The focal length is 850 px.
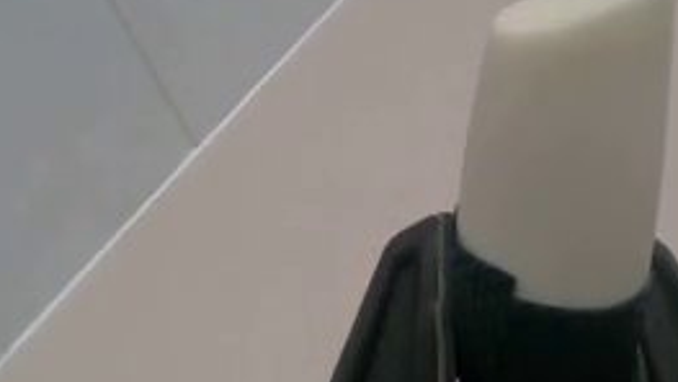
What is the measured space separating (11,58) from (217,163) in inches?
6.49

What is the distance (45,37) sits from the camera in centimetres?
58.3

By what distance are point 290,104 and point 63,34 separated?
184 millimetres

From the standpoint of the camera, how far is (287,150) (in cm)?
65.9

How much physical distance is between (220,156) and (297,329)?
8.53 inches

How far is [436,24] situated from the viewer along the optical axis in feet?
2.442

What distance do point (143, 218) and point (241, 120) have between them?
0.395 feet

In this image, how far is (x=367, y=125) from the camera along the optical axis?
65.1cm

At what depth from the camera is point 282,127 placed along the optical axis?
68.8 cm

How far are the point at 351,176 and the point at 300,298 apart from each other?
4.58 inches

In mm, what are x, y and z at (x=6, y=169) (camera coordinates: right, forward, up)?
(-209, 572, 12)

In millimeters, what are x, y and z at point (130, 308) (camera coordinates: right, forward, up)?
(-136, 574, -79)

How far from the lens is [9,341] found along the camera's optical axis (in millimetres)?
586

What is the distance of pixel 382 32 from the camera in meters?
0.762

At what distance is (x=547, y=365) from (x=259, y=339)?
17.00 inches

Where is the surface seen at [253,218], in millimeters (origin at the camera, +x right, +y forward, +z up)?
(-58, 605, -20)

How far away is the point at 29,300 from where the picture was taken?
597 millimetres

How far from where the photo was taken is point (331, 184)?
607mm
